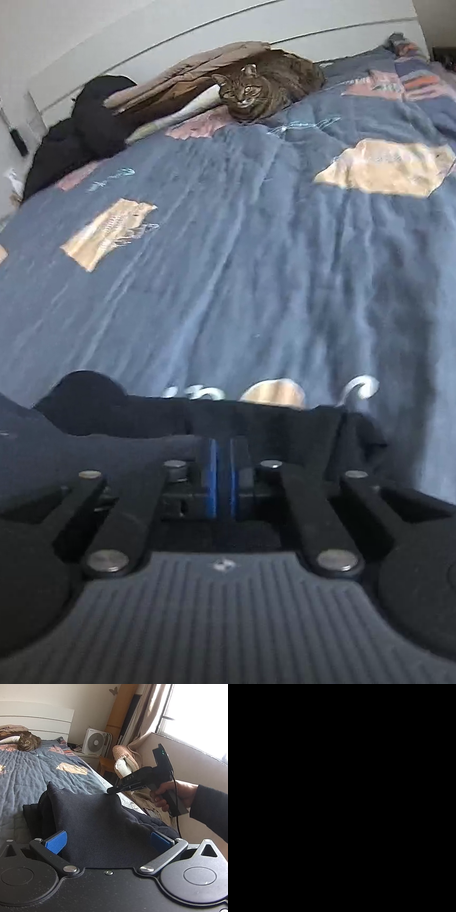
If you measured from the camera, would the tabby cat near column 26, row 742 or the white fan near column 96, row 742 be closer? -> The tabby cat
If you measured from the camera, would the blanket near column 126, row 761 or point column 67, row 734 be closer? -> The blanket near column 126, row 761
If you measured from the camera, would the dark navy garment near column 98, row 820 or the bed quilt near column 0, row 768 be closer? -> The dark navy garment
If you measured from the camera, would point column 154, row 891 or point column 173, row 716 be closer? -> Point column 154, row 891
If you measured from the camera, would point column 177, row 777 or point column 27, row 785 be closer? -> Point column 27, row 785
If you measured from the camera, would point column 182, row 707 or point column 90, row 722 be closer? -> Point column 182, row 707
